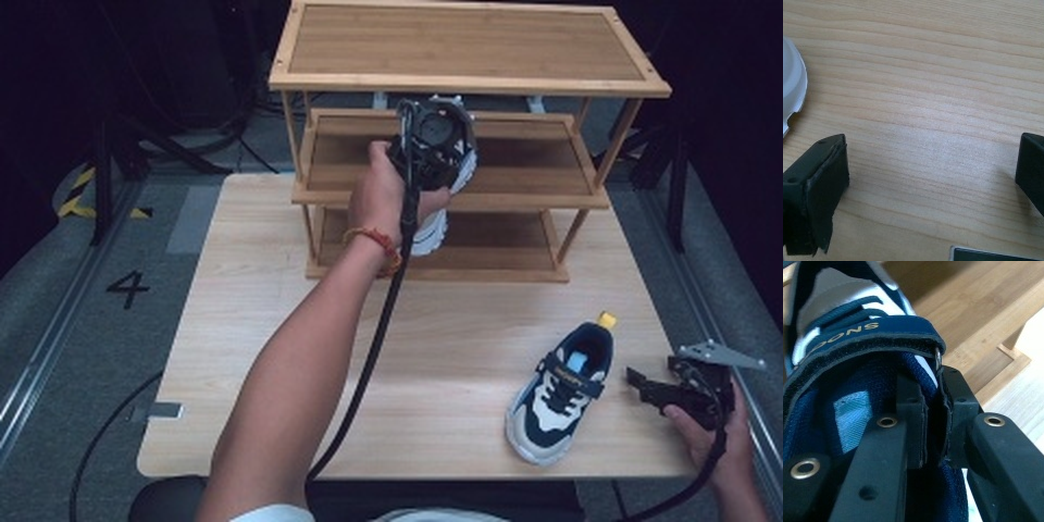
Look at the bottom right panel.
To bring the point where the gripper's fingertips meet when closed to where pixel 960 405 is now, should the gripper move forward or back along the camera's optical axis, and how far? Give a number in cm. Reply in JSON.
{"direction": "back", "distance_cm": 2.6}

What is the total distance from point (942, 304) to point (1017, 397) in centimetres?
22.7

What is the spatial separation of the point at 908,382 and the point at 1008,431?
4.3 centimetres

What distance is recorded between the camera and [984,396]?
37.7cm

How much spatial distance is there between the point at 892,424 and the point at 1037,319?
0.453 metres

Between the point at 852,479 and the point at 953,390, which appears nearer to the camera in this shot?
the point at 852,479

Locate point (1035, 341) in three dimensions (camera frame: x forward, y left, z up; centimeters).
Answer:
(41.7, -21.6, 8.7)

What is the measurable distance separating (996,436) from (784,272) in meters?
0.282

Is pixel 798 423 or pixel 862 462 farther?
pixel 798 423

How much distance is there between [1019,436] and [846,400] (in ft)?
0.224

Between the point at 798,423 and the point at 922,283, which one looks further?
the point at 922,283

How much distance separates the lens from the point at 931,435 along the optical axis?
0.321ft

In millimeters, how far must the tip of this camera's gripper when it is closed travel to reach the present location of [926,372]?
14

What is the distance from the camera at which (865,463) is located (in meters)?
0.062

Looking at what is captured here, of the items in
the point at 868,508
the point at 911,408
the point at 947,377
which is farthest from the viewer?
the point at 947,377

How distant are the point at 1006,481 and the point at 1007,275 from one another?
0.233 meters

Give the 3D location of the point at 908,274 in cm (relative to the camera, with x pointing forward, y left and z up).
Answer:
(24.3, 0.5, 12.1)

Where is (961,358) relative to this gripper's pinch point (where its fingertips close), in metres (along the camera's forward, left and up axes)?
(0.083, -0.031, 0.029)

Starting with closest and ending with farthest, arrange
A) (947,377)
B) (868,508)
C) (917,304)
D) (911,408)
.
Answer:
(868,508) < (911,408) < (947,377) < (917,304)

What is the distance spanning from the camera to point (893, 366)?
10.5cm

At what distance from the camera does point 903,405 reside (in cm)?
8.4

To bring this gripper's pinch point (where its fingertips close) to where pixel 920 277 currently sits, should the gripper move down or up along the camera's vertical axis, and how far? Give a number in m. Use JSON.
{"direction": "up", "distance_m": 0.118}

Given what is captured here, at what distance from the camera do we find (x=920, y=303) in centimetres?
22.4

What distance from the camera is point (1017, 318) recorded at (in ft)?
0.689

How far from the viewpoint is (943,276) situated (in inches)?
9.38

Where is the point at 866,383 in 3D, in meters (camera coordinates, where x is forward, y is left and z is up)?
(0.102, 0.021, 0.004)

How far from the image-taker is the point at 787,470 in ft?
0.200
